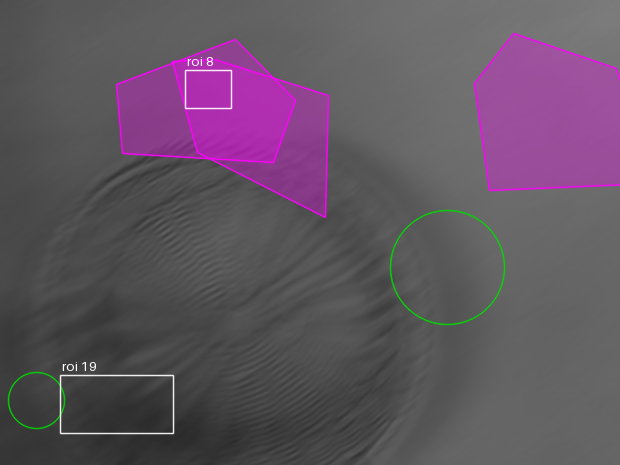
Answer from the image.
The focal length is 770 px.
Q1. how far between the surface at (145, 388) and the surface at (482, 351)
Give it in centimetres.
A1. 26.8 cm

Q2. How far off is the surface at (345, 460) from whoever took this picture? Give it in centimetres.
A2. 59.2 cm

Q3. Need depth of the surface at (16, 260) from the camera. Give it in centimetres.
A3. 64.3 cm

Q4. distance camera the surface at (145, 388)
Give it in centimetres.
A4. 63.2 cm

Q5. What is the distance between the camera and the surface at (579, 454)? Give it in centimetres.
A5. 61.1 cm

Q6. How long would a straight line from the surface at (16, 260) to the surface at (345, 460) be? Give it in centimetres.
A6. 30.0 cm

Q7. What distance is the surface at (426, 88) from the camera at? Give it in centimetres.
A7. 58.6 cm

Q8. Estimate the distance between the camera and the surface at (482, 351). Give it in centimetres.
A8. 60.9 cm

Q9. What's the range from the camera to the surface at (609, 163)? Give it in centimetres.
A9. 57.6 cm

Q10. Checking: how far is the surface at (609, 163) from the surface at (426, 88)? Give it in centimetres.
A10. 15.5 cm

